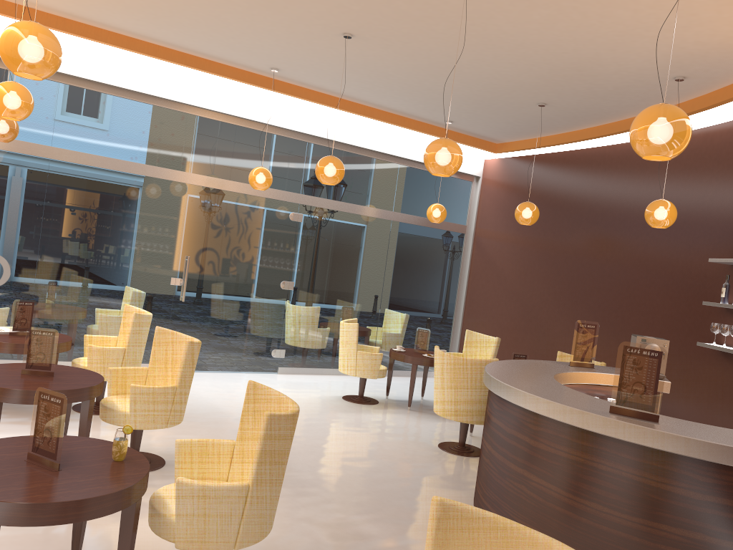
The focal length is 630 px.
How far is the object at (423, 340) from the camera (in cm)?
844.5
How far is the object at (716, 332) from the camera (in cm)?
647.5
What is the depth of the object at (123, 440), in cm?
301.1
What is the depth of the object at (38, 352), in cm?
445.6
